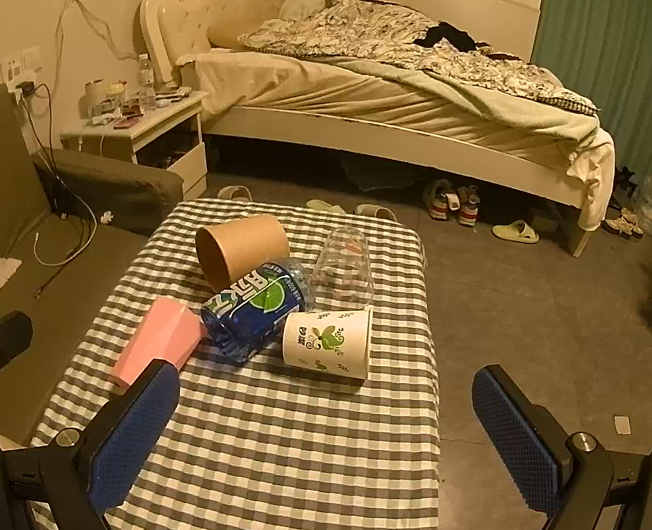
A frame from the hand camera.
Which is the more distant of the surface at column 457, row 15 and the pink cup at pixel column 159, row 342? the surface at column 457, row 15
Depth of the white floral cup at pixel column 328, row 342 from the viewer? 31.2 centimeters
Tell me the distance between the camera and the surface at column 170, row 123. 112.6 centimeters
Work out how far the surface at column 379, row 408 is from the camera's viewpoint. 32.2 centimeters
